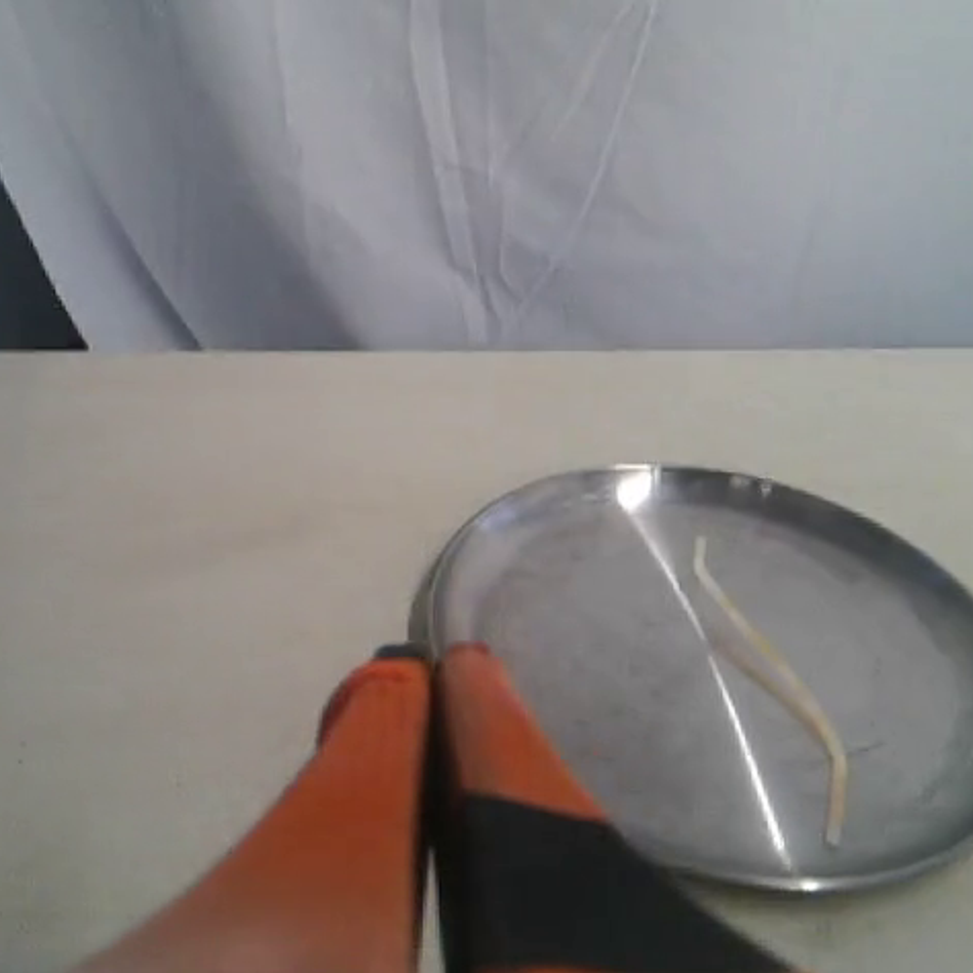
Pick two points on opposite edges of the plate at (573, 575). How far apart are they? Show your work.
Physical size ~ 25.8 cm
Edges: (552, 477), (949, 861)
Size in pixels = sqrt((949 - 552)**2 + (861 - 477)**2) = 552 px
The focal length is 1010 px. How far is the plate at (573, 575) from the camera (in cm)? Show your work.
Depth = focal length * physical size / size in pixels = 1010 * 25.8 / 552 = 47.2 cm
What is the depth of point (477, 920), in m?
0.07
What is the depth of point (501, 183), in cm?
77.5
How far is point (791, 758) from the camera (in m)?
0.41
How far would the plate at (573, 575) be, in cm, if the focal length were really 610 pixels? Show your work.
Depth = focal length * physical size / size in pixels = 610 * 25.8 / 552 = 28.5 cm
